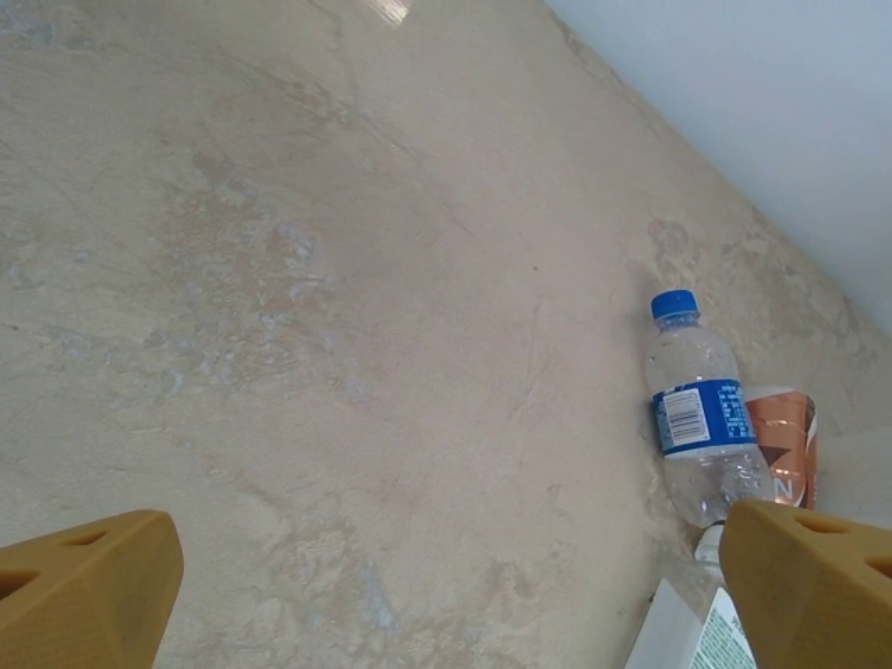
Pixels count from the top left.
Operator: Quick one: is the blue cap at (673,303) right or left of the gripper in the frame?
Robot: right
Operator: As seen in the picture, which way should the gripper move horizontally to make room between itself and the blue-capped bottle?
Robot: left
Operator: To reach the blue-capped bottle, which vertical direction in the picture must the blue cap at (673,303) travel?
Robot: down
